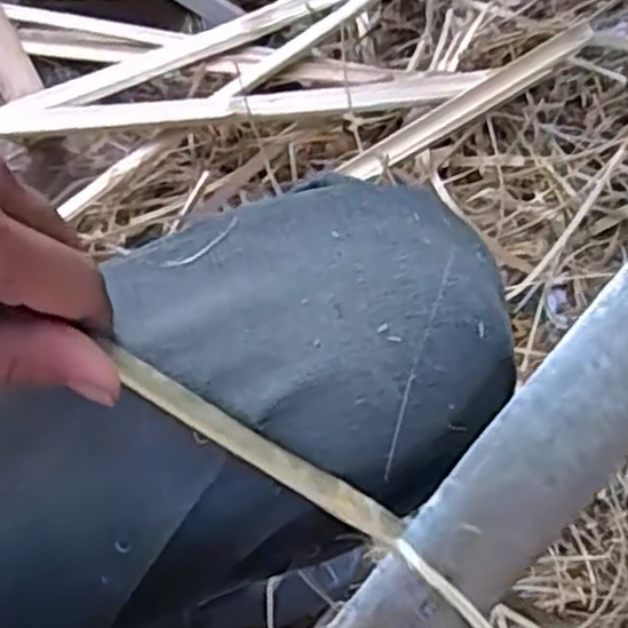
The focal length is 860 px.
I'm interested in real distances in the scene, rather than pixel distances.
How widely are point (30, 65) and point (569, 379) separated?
0.766m

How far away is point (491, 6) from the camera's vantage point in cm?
89.0

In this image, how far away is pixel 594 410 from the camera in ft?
0.879

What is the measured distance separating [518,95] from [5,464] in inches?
26.26

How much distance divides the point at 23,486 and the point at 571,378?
185mm

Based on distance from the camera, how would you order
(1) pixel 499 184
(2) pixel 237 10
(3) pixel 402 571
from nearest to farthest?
1. (3) pixel 402 571
2. (1) pixel 499 184
3. (2) pixel 237 10

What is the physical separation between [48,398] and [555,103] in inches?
26.57

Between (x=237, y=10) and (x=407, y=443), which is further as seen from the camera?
(x=237, y=10)

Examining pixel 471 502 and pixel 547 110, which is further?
pixel 547 110

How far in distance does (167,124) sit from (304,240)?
0.595m

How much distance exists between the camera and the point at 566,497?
0.259 meters

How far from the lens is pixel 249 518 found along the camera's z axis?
0.290 meters

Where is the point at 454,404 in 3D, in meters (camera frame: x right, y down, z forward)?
(0.046, 0.030, 0.279)

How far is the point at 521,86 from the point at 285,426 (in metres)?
0.630

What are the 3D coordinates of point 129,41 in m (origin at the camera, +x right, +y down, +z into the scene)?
(-0.189, -0.280, 0.904)

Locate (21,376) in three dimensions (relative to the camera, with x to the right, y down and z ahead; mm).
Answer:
(-85, 19, 251)

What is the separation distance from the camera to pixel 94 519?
0.952 ft

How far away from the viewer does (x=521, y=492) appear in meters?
0.263

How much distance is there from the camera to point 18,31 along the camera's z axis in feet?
3.034

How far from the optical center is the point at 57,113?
0.834 m

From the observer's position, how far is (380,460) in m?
0.281

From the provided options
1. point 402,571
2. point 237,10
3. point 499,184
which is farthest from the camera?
point 237,10

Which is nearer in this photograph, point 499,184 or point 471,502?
point 471,502
